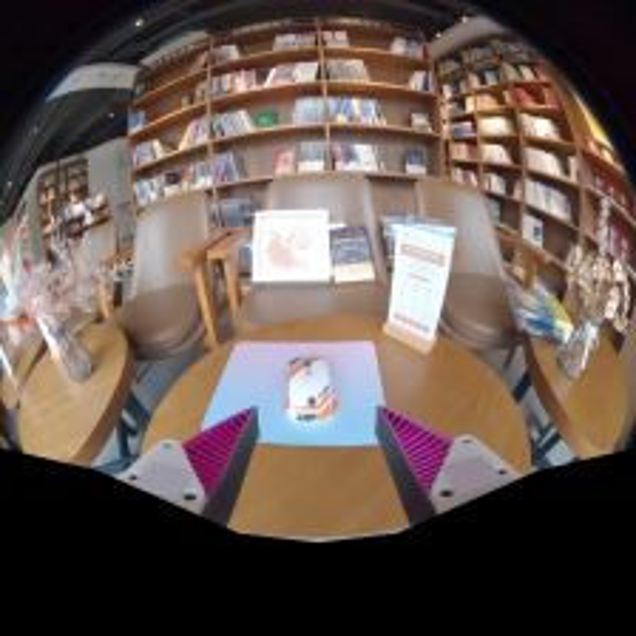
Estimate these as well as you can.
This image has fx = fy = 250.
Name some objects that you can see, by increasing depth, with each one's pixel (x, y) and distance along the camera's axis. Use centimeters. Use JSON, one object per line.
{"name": "white menu sign stand", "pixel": [424, 256], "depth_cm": 36.7}
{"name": "pastel mouse pad", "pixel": [254, 373], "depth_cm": 40.1}
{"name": "brown leather chair", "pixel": [478, 310], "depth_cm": 69.8}
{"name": "brown leather chair", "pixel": [160, 316], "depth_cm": 75.8}
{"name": "book", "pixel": [350, 254], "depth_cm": 89.8}
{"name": "white framed picture", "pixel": [291, 245], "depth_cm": 91.2}
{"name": "brown leather chair", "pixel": [344, 197], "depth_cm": 93.3}
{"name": "book", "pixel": [265, 120], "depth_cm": 142.3}
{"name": "book", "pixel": [415, 157], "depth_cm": 152.4}
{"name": "book", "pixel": [285, 160], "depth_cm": 168.1}

